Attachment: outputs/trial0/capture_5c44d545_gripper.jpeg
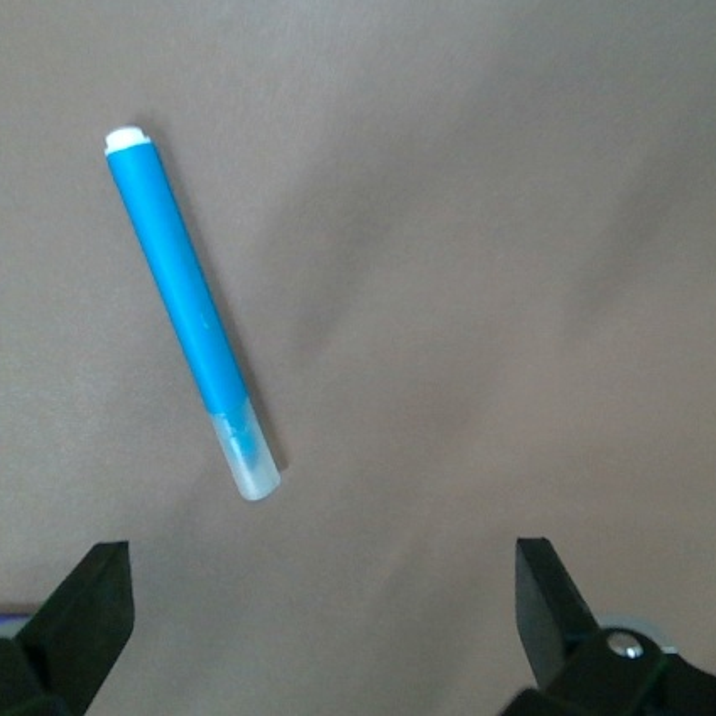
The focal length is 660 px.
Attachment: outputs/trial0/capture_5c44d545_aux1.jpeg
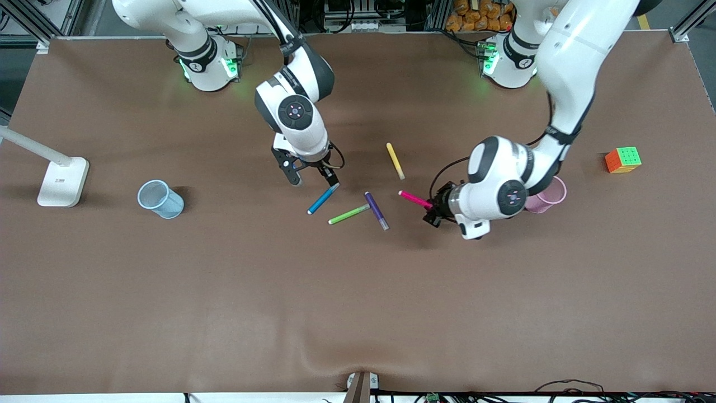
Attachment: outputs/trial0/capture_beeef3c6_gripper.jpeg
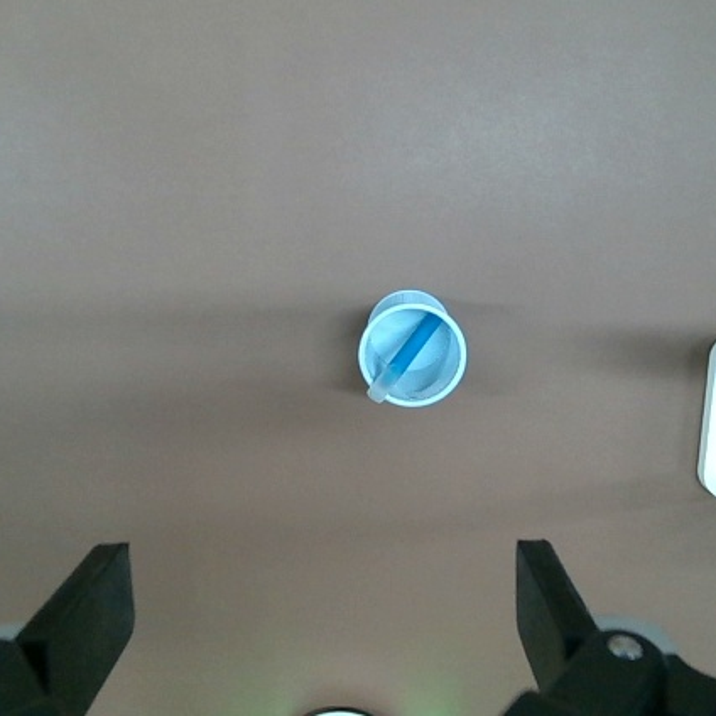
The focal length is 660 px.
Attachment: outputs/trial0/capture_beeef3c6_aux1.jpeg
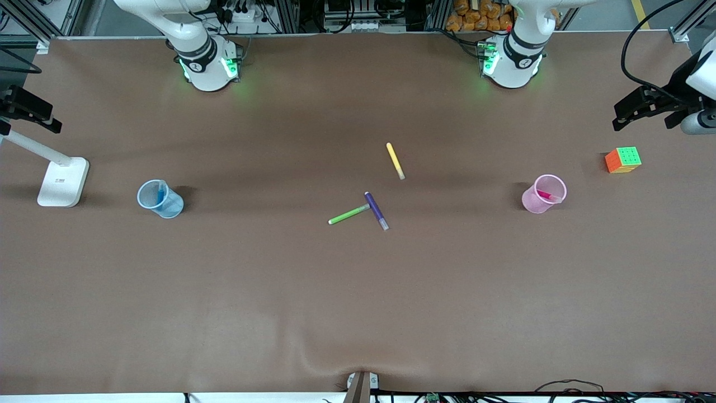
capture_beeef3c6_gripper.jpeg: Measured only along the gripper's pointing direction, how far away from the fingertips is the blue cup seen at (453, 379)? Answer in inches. Close to 15.2 inches.
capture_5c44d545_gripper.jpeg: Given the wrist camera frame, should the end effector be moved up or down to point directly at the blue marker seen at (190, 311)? Up from the camera's view.
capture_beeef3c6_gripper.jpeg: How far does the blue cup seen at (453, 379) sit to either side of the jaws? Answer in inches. Maybe 3.4 inches to the right.
